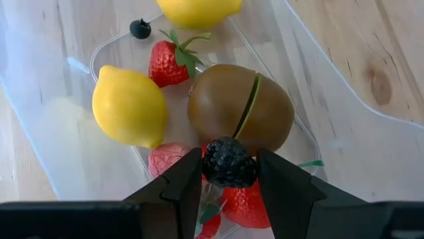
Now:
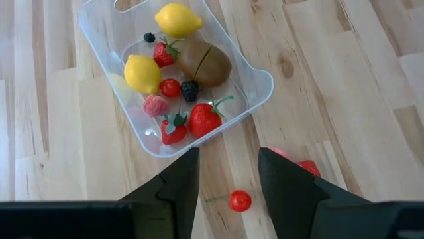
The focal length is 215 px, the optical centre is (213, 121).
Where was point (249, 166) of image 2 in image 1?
out of view
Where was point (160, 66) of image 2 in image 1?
[163, 86]
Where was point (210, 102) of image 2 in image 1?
hidden
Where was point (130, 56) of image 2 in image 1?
[104, 70]
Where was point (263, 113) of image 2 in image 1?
[345, 168]
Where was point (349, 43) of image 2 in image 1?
out of view
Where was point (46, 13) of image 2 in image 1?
out of view
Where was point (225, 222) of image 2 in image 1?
out of view
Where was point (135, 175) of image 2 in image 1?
out of view
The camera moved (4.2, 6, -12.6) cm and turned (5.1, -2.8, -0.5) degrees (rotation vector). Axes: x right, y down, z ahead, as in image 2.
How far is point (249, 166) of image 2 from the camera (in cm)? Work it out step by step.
Same point in image 1: out of view, so can't triangulate
Estimated depth ~ 26.1 cm
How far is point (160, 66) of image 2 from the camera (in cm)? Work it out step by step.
Same point in image 1: (163, 86)
Lens distortion: small
With the camera's turn undone = (163, 86) rotated by (-5.1, 2.8, 0.5) degrees = (175, 105)
Parallax in y = 105 - 66 = 39 px
Pixels from centre = 105 - 121 = -16 px
Depth = (focal length * move down - pixels from centre * move ahead) / parallax = (215 * 6 - (-16) * (-12.6)) / 39 = (1290 - 201.6) / 39 = 1088.4 / 39 = 27.9 cm
